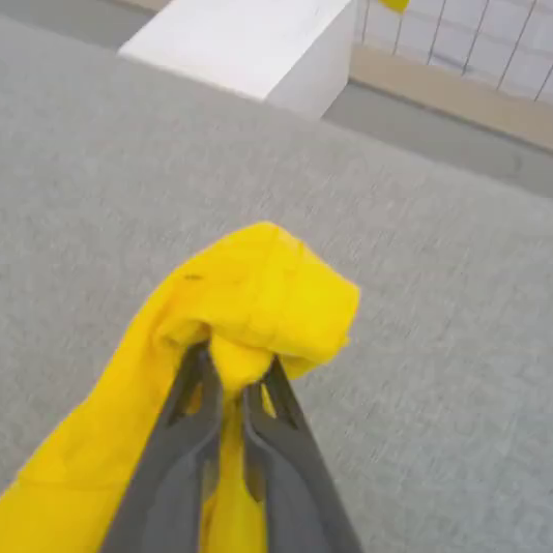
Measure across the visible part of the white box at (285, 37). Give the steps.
True size ≈ 25.7 cm
Endpoints: (172, 0), (349, 58)
Apparent size = sqrt((349 - 172)^2 + (58 - 0)^2) = 186 px
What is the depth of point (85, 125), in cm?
27.6
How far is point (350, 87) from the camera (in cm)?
78.6
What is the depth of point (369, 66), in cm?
73.7
